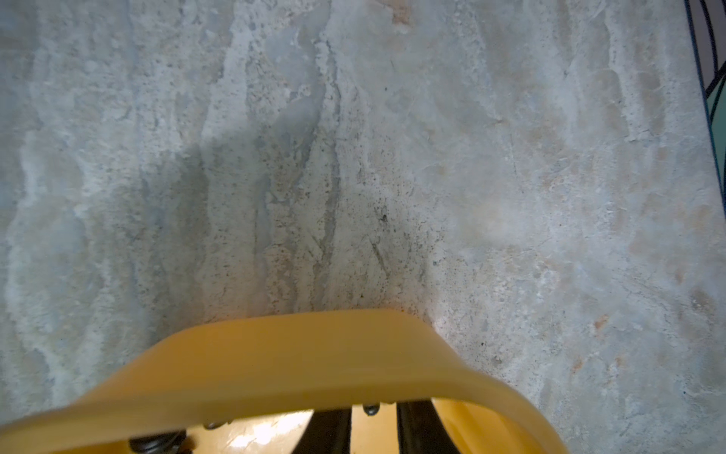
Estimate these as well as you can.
* **spatial distance the point at 186,146 to the point at 160,83 (centimetres):** 2.3
* **the point at 252,285 camera depth (centimetres):** 11.2
* **the point at 590,276 distance from viewpoint (centimetres):** 13.9
* **real distance the point at 266,304 to the point at 345,255 (centimetres):** 4.1
* **the point at 160,83 camera depth (centimetres):** 10.0
* **the point at 266,304 camera depth (centimetres):** 11.4
* **range to the point at 161,172 (centimetres):** 10.3
* **the point at 590,276 ↔ the point at 252,285 distance (centimetres):** 17.4
